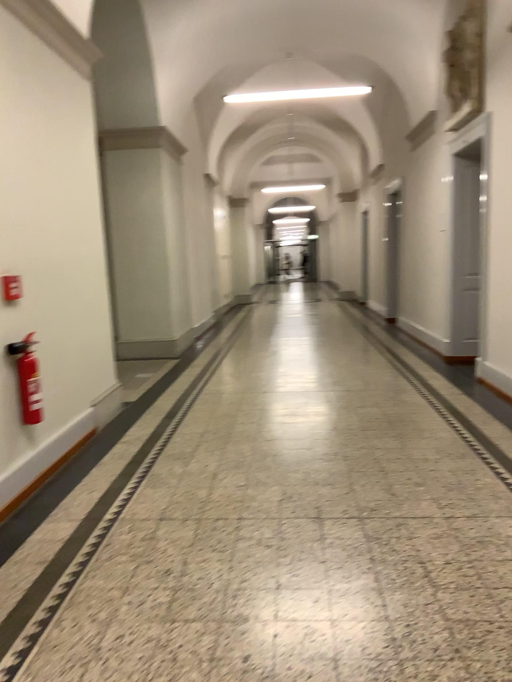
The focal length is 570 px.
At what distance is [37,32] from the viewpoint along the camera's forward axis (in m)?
3.68

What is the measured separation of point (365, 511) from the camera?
9.32ft

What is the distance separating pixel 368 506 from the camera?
2.90 m

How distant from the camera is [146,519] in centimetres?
285

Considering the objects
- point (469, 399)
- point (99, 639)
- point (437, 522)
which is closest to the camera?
point (99, 639)

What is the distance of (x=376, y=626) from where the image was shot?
197cm

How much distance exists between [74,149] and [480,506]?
3.61 m

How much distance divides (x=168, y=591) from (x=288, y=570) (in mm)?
494

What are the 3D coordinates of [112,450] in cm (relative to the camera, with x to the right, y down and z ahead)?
(-98, 80, 387)

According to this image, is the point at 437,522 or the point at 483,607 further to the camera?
the point at 437,522

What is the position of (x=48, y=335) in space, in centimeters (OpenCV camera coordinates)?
(-133, 1, 362)

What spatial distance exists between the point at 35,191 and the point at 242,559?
8.27 feet

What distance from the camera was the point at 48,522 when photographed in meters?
2.85

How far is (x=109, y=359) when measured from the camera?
4.98 metres

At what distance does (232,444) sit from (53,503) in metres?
1.27

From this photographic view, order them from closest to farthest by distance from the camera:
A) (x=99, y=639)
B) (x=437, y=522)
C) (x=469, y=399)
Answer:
(x=99, y=639), (x=437, y=522), (x=469, y=399)

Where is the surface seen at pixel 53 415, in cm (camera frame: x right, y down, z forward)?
(-130, 53, 366)

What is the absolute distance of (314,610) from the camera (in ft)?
6.80

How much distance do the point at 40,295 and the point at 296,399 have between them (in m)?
2.37

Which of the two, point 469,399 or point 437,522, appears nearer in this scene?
point 437,522

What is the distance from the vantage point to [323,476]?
10.8 ft

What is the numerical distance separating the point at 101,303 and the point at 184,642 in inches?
131
